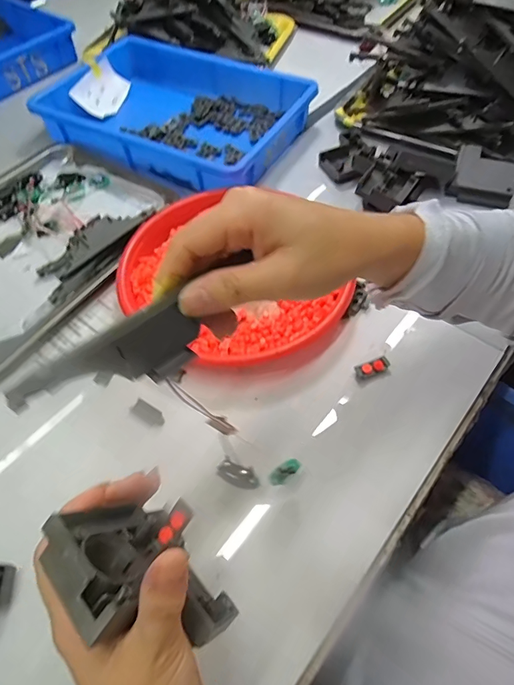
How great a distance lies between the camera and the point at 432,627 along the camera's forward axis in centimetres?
25.1

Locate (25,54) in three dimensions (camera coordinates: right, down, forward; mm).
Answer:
(-400, -498, 738)

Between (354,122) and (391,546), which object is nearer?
(391,546)

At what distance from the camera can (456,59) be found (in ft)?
1.887

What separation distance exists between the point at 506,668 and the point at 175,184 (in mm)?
588

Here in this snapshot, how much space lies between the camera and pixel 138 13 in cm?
73.5

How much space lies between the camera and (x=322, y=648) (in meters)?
0.311

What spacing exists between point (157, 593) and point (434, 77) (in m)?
0.691

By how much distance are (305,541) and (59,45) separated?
91.2 cm

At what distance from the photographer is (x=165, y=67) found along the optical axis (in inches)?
29.17

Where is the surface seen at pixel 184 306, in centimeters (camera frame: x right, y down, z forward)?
(-3.5, -1.8, 20.9)

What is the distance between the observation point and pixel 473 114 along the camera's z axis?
0.583 meters

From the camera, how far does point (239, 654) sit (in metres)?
0.298

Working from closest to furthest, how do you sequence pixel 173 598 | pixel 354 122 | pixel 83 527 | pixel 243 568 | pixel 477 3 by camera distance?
pixel 173 598 → pixel 83 527 → pixel 243 568 → pixel 477 3 → pixel 354 122

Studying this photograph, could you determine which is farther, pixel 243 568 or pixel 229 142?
pixel 229 142

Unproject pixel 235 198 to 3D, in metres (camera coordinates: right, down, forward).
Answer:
(-0.010, -0.068, 0.203)

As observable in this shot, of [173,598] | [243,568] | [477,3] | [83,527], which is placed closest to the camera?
[173,598]

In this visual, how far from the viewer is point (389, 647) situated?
292 mm

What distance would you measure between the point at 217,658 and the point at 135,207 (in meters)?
0.513

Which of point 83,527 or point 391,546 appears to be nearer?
point 83,527

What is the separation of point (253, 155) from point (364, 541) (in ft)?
1.467

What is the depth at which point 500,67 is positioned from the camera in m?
0.526

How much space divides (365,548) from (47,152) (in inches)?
26.18
